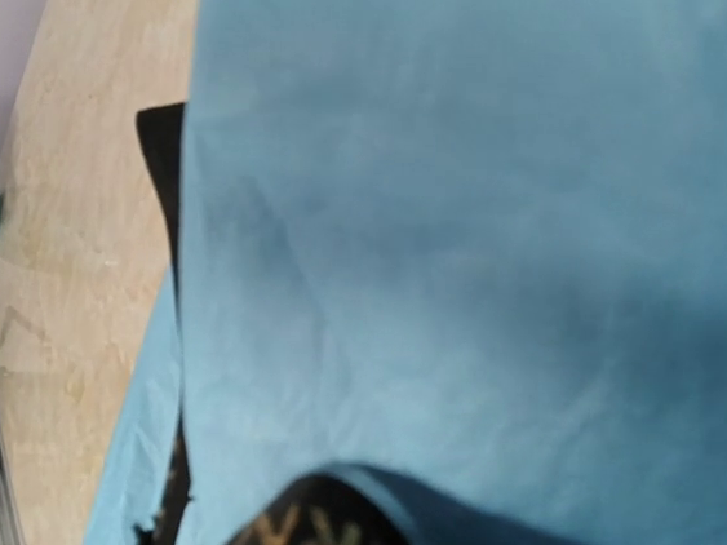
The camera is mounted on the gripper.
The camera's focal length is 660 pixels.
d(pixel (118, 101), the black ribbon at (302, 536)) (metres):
0.309
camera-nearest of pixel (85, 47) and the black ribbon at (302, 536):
black ribbon at (302, 536)
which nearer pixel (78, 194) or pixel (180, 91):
pixel (180, 91)
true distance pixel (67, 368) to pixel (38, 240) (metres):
0.126
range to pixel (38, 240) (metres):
0.409
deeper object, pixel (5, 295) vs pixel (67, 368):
pixel (5, 295)
